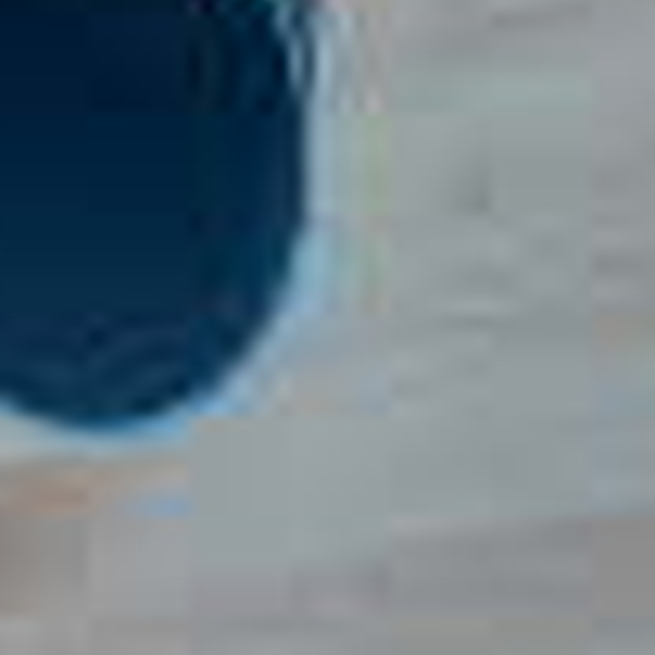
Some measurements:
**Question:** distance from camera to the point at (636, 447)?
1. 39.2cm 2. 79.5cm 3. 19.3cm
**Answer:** 1

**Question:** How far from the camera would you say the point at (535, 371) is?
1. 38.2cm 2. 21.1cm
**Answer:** 1

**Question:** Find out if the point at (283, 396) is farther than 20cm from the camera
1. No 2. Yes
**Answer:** 2

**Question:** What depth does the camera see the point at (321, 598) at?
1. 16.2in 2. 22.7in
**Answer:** 1

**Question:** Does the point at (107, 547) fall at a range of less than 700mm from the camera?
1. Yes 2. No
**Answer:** 1

